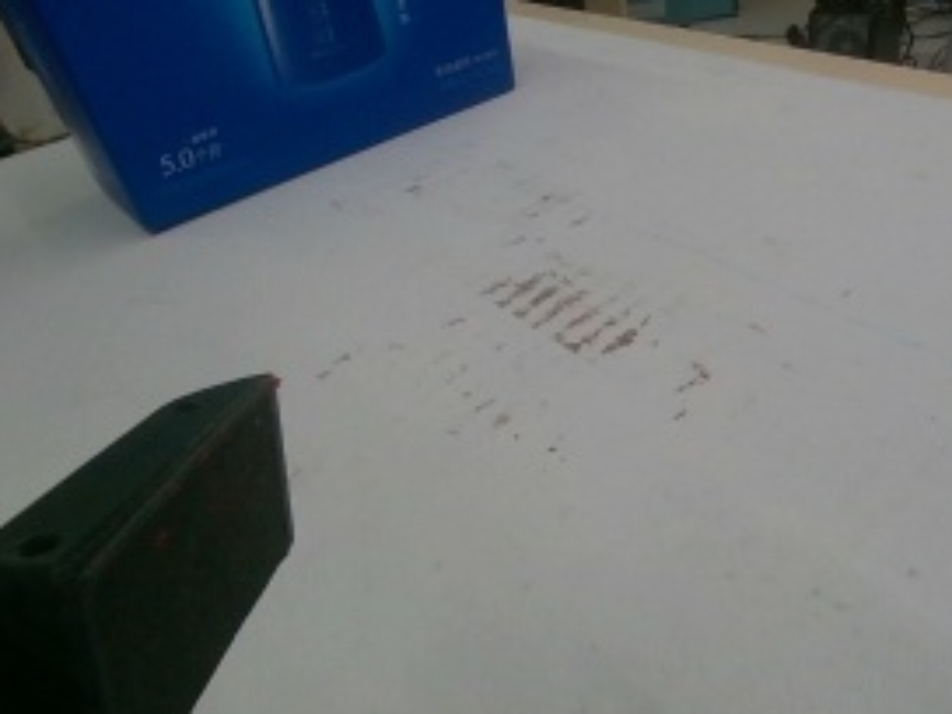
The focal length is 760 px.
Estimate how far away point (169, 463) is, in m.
0.070
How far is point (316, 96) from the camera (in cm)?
46.8
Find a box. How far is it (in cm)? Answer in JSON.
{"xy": [239, 57], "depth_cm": 43.1}
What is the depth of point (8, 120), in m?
2.108
